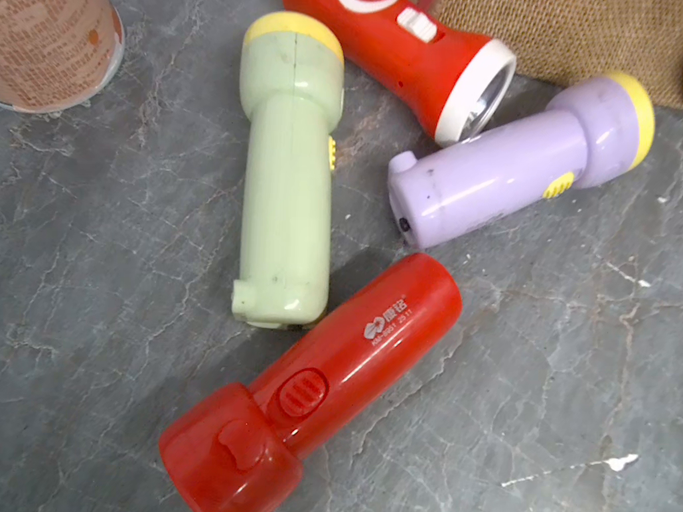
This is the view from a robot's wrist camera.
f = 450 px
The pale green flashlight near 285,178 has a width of 35 mm.
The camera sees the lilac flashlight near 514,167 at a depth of 194 mm.
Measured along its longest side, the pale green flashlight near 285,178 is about 121 mm.
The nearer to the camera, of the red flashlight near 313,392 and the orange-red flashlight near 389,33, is the red flashlight.
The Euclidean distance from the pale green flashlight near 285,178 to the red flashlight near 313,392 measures 81 mm.
